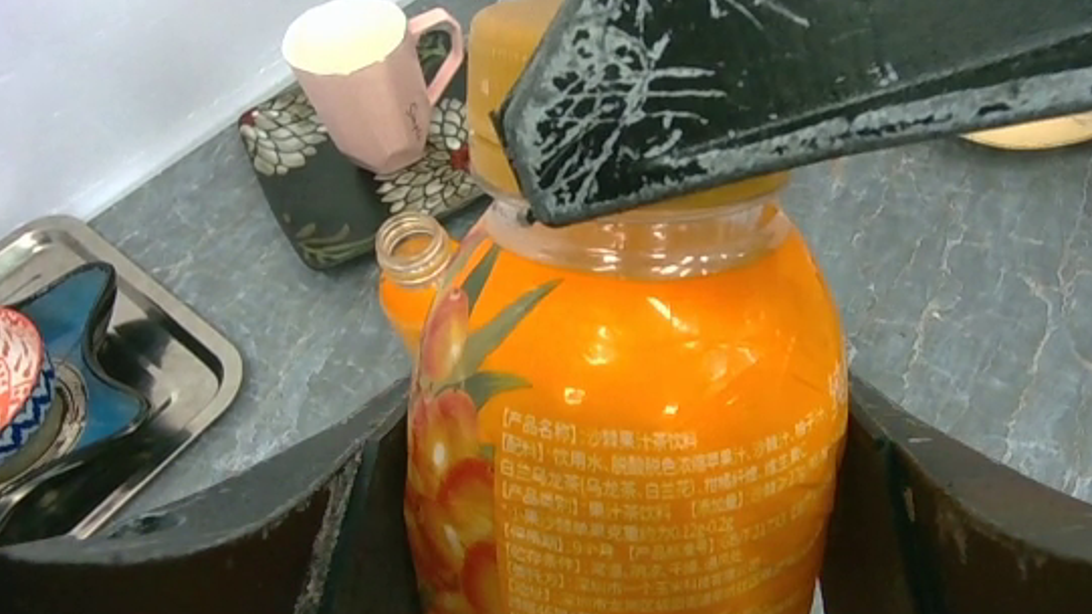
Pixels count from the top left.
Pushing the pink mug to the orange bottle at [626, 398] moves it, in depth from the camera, closer
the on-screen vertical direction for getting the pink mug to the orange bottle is down
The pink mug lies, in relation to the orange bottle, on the left side of it in the image.
